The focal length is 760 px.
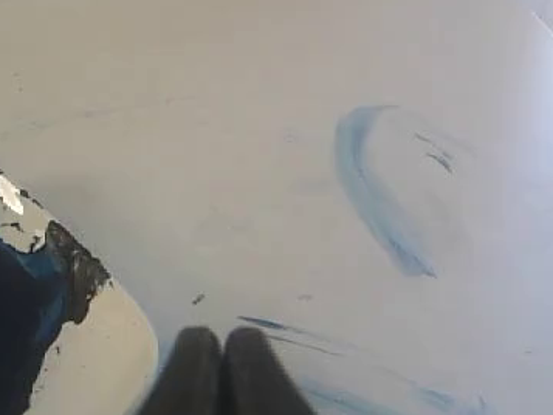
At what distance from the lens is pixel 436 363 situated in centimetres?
32.0

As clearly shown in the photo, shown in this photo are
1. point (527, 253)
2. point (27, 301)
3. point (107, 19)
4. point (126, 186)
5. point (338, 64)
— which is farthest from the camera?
point (107, 19)

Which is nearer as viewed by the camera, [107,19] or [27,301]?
[27,301]

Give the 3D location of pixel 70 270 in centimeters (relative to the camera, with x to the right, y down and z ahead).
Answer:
(-9.2, 2.8, 33.5)

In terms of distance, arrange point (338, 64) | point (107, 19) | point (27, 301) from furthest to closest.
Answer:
point (107, 19)
point (338, 64)
point (27, 301)

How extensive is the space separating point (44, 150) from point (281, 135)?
0.144 metres

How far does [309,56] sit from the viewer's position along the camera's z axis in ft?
1.772

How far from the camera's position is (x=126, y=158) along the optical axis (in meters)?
0.445

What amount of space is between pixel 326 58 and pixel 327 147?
0.374 ft

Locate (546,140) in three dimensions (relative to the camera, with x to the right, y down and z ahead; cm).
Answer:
(15.0, -3.8, 44.6)

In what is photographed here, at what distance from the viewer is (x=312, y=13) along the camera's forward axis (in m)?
0.600

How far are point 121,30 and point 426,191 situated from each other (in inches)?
11.72

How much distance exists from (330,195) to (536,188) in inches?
4.14

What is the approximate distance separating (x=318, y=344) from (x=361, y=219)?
0.087 meters

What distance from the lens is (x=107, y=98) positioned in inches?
19.77

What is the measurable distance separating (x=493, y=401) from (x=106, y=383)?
149mm

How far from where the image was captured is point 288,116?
0.477m

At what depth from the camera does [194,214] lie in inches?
15.78

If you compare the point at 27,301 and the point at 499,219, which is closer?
the point at 27,301

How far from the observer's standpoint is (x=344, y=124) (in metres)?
0.466

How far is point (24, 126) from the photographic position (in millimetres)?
477

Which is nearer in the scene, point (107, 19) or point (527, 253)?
point (527, 253)

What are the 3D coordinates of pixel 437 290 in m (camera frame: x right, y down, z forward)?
(0.072, 0.037, 0.353)
